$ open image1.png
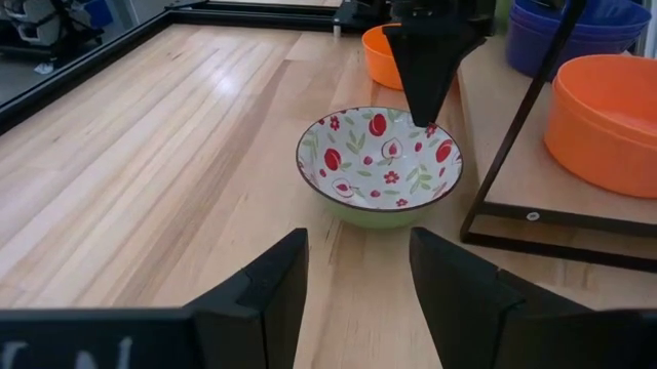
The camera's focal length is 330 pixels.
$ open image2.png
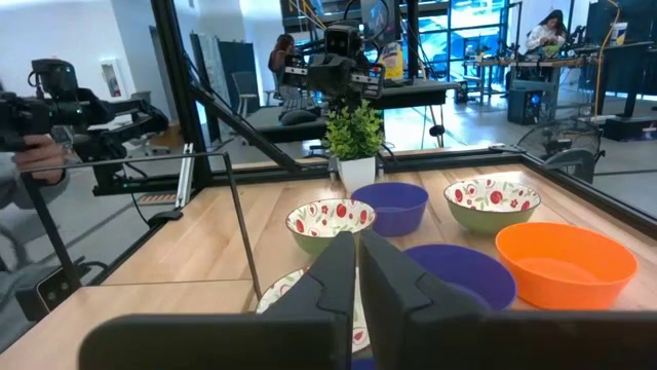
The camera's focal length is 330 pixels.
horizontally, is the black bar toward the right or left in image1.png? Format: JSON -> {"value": "right"}
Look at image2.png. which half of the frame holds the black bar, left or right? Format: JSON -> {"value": "left"}
